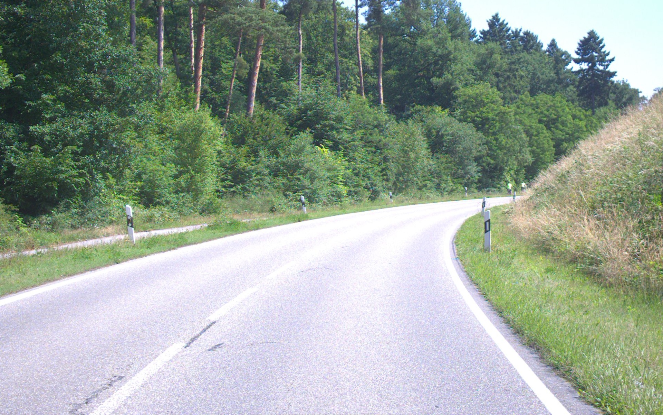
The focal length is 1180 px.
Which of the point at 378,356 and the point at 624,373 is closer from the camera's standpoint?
the point at 624,373

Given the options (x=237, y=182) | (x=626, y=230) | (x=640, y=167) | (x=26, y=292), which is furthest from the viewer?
(x=237, y=182)

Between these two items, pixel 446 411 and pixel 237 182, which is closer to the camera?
pixel 446 411

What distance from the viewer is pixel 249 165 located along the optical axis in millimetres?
76080

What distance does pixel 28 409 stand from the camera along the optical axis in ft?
25.7

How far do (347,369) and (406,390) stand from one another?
3.25 ft

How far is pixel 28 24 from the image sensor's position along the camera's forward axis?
41829 mm

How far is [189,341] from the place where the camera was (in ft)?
36.7

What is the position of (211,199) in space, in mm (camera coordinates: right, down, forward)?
(-6144, -224, 61609)

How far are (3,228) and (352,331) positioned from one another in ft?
83.2

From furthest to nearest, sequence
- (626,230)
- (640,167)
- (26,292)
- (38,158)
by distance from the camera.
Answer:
(38,158)
(640,167)
(626,230)
(26,292)

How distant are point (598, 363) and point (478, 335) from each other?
2.77 metres

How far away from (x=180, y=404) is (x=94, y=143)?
115 ft

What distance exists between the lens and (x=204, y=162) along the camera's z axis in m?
60.9

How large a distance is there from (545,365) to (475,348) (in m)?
1.02

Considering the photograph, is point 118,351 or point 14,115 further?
point 14,115

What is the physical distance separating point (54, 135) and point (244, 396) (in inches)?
1397

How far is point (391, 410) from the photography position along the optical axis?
25.9ft

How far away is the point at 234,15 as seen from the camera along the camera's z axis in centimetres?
7150

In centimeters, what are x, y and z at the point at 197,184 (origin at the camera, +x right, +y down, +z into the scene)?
(-683, -96, 6145)

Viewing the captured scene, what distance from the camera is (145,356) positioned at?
10.2 meters

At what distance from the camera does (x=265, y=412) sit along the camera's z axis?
308 inches

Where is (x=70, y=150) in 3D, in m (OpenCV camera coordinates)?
(-8.75, -1.77, 39.94)
